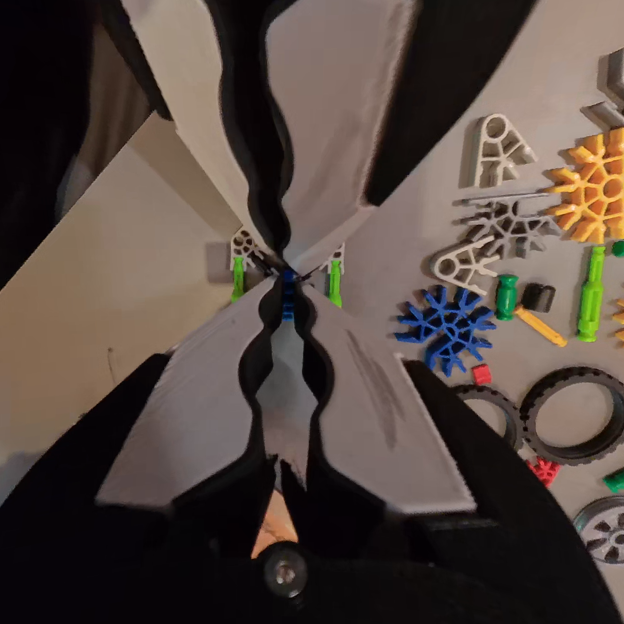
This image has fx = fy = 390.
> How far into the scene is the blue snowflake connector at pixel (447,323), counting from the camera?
6.2 in
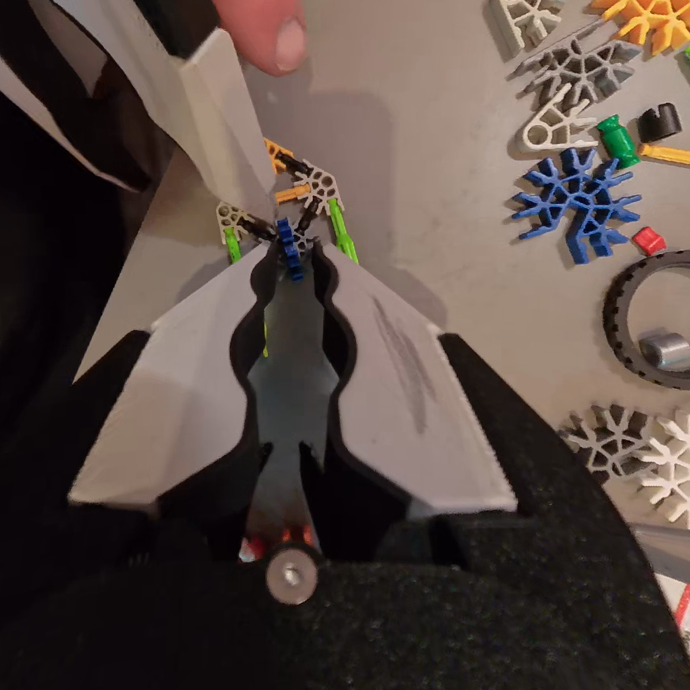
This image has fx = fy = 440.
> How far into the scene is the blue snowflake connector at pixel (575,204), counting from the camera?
5.9 in
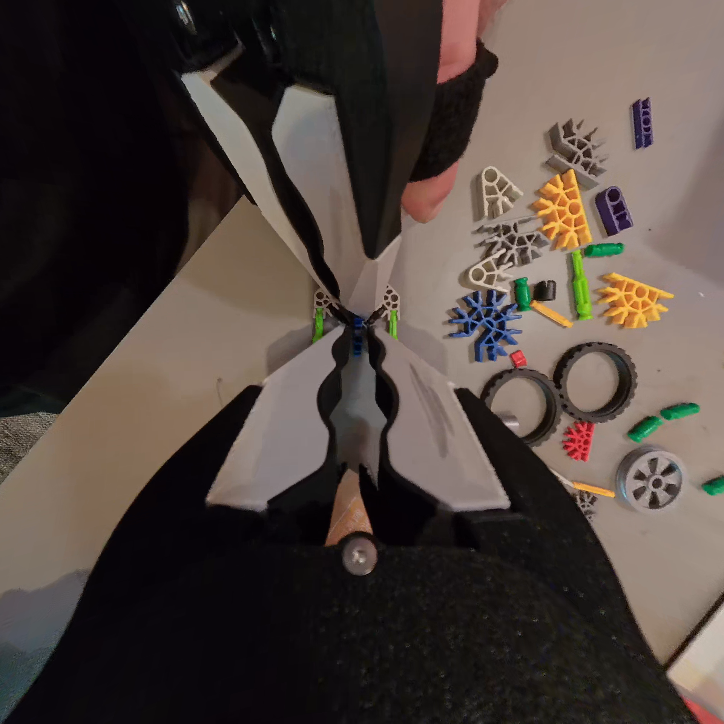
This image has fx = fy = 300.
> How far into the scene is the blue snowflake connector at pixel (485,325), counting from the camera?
6.3 in
